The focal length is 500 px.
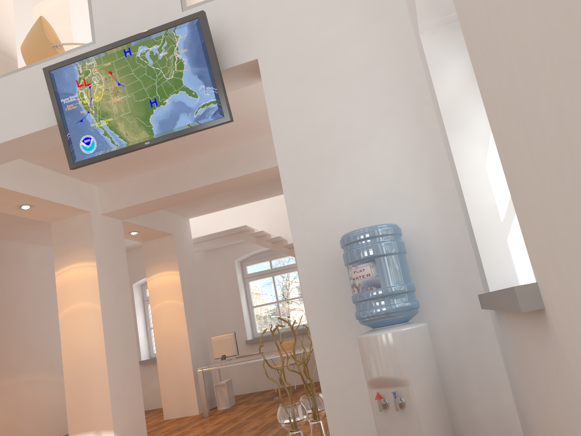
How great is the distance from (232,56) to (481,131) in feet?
6.33

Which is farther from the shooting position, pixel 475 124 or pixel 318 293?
pixel 318 293

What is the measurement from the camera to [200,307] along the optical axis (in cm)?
901

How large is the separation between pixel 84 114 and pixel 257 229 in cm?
662

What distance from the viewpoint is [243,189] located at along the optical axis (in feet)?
27.2

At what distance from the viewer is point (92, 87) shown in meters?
3.87

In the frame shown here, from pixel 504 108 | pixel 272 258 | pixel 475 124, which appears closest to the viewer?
pixel 504 108

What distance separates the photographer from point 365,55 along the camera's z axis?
139 inches

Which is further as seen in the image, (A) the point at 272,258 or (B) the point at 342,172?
(A) the point at 272,258

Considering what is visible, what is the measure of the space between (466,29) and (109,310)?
5932mm

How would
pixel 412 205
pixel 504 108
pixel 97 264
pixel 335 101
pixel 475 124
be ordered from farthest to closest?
pixel 97 264
pixel 335 101
pixel 412 205
pixel 475 124
pixel 504 108

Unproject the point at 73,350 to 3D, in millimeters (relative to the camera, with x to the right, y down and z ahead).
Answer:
(-2731, 1667, 6331)

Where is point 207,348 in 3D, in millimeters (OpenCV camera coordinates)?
(-1472, 2306, 8910)

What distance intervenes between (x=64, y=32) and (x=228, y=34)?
5.10 feet

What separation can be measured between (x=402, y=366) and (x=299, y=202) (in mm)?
1312

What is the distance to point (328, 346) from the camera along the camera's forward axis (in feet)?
10.7

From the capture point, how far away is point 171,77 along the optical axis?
3.73 m

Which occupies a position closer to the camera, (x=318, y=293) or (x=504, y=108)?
(x=504, y=108)

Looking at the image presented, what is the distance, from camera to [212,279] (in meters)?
10.5

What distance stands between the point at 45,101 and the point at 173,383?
5.48m

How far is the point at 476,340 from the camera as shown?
303cm

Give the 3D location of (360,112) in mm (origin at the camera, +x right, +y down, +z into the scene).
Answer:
(479, -725, 3467)

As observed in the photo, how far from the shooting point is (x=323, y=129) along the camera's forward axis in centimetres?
352
